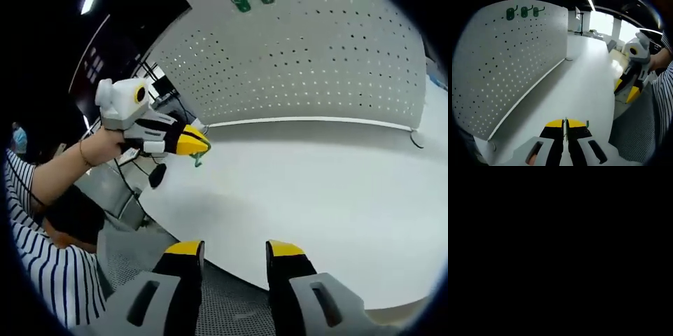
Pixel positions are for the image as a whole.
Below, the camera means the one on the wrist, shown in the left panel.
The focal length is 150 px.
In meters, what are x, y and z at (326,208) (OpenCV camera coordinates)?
(0.145, 0.057, 0.192)

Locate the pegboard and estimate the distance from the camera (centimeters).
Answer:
(301, 63), 21.5 centimeters

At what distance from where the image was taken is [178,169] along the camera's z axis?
0.467m

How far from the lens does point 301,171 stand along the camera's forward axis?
254mm

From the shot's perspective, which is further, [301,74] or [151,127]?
[301,74]

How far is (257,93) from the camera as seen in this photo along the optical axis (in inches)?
13.19

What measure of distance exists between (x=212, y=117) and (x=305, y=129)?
12.31 inches

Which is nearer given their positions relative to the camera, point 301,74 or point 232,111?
point 301,74

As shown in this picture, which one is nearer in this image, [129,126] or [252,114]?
[129,126]

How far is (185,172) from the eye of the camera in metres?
0.434

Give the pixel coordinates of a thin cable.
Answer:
[414, 142]

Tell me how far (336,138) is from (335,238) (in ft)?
0.677

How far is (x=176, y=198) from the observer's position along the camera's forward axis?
0.377 metres

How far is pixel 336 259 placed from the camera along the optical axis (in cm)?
13.9

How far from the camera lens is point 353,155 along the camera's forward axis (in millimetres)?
214

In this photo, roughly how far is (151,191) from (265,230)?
0.427 m

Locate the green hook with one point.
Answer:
[198, 162]

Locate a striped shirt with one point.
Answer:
[36,231]

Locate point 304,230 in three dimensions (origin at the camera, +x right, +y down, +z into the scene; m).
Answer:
(0.107, 0.087, 0.190)

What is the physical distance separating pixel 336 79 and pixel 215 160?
360 mm

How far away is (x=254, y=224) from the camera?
0.775ft
